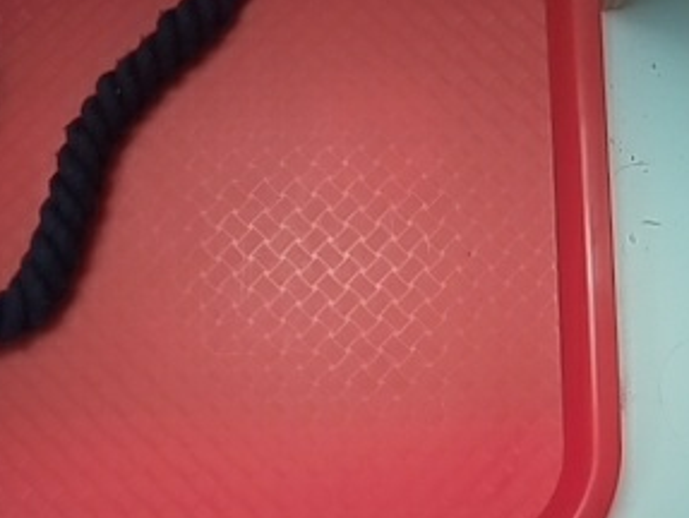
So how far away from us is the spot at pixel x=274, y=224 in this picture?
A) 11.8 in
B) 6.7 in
A) 11.8 in
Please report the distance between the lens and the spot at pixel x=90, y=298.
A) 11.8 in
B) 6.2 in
A) 11.8 in
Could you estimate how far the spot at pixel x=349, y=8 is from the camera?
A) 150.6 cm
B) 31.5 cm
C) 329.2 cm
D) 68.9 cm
B) 31.5 cm
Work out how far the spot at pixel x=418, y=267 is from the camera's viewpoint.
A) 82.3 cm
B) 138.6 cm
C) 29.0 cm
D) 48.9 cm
C) 29.0 cm
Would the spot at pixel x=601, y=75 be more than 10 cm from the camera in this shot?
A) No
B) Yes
B) Yes
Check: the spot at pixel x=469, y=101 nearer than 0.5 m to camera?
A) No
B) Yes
B) Yes
